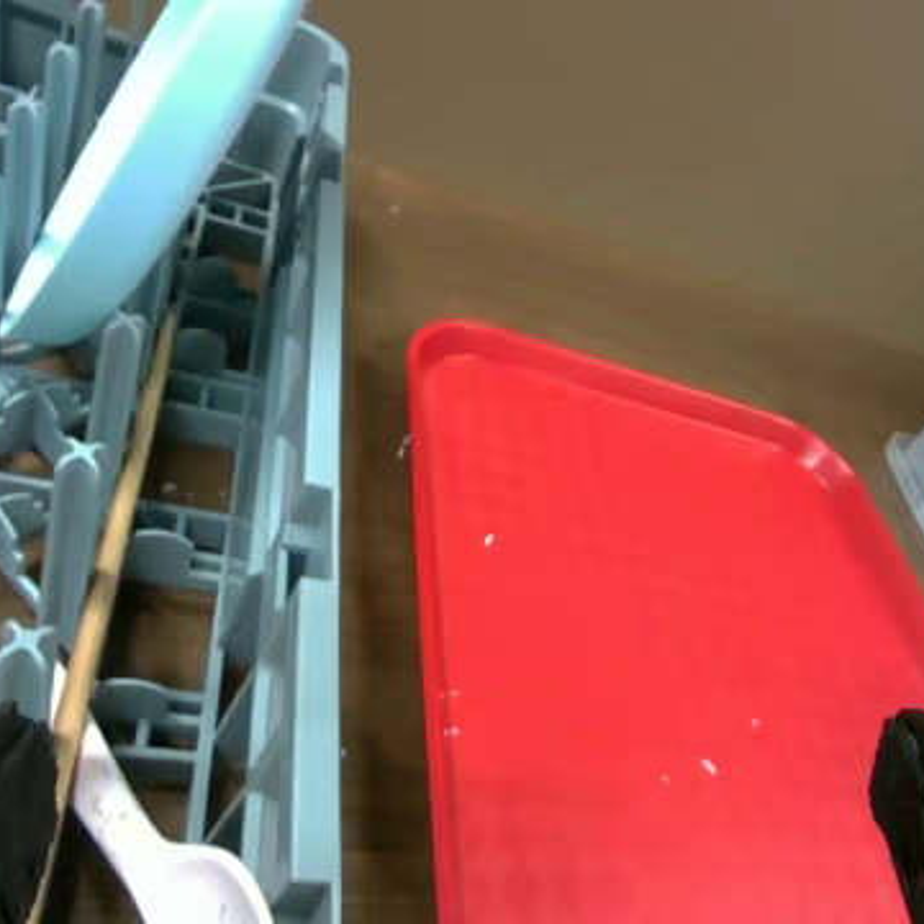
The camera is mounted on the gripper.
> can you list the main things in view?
dish rack, light blue dish, wooden stick, white spoon, red tray, gripper fingers
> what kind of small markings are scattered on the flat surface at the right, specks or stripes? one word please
specks
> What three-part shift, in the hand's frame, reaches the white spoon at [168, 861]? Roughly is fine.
Estimate: 59 mm to the left, 73 mm down and 44 mm forward.
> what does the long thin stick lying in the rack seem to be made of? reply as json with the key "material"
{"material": "wood"}
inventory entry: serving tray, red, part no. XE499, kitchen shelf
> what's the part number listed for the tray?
part no. XE499
